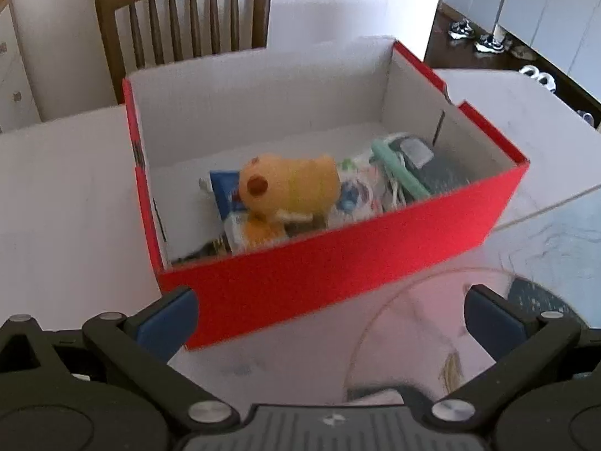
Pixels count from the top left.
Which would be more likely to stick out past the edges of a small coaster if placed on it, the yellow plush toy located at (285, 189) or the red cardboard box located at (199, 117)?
the red cardboard box
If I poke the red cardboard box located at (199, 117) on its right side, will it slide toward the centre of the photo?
no
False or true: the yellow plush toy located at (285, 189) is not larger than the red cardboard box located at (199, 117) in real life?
true
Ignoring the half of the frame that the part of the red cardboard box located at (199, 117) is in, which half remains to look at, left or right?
right
